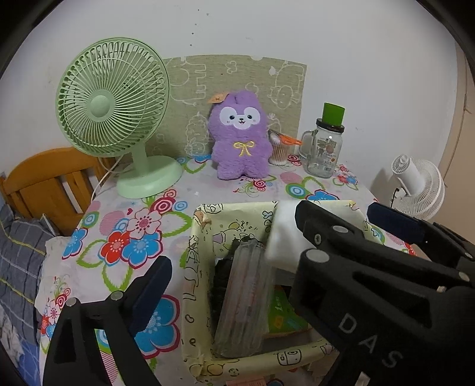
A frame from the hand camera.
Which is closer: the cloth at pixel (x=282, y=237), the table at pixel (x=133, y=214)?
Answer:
The cloth
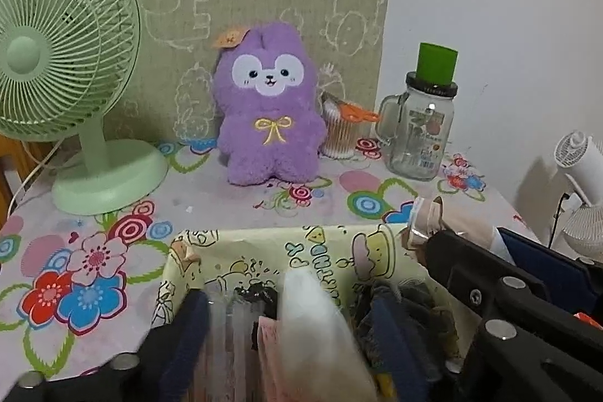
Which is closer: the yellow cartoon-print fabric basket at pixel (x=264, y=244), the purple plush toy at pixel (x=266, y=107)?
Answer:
The yellow cartoon-print fabric basket
